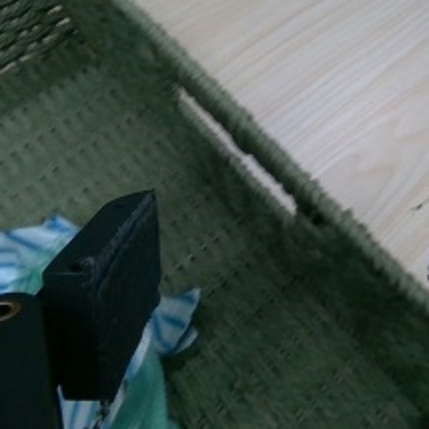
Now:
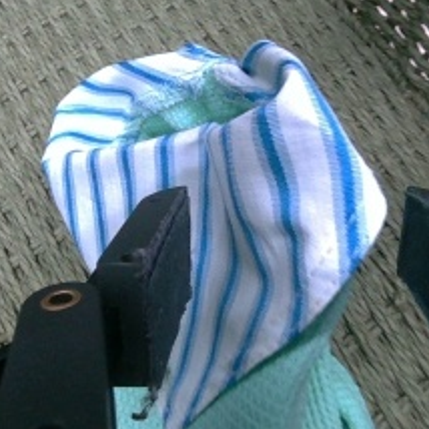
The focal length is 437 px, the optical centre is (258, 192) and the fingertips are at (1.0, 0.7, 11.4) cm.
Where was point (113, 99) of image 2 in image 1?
[2, 258]
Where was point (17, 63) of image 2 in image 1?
out of view
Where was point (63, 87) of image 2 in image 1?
out of view
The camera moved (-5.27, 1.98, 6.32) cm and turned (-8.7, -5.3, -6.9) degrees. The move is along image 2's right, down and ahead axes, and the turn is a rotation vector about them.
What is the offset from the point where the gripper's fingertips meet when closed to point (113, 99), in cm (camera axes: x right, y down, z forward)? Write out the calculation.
Match in image 1: (2, 258)
Lens distortion: small
Without the rotation = (2, 258) rotated by (8.7, 5.3, 6.9) degrees = (53, 163)
Shift in y = 163 - 99 = 64 px
Pixels from centre = 163 - 192 = -29 px
Depth = (focal length * move down - pixels from centre * move ahead) / shift = (437 * 1.98 - (-29) * 6.32) / 64 = (865.26 - (-183.28)) / 64 = 1048.54 / 64 = 16.4 cm
Right of the camera = (x - centre x) * depth / focal length = (113 - 258) * 16.4 / 437 = -5.4 cm
Down from the camera = (y - centre y) * depth / focal length = (99 - 192) * 16.4 / 437 = -3.5 cm
From the fingertips = (right, down, depth) - fingertips = (-5.4, -3.5, 16.4) - (1.0, 0.7, 11.4) = (-6.4, -4.2, 5.0) cm
If I closed now, would that point be between the fingertips? no
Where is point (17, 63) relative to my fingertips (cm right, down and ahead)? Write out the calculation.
Match in image 1: out of view, so can't triangulate
Depth by eye ~ 20.7 cm
Right of the camera ~ -11.6 cm
Down from the camera ~ -6.2 cm
From the fingertips = (right, down, depth) - fingertips = (-11.6, -6.2, 20.7) - (1.0, 0.7, 11.4) = (-12.6, -6.9, 9.3) cm
If I closed now, would that point be between the fingertips? no
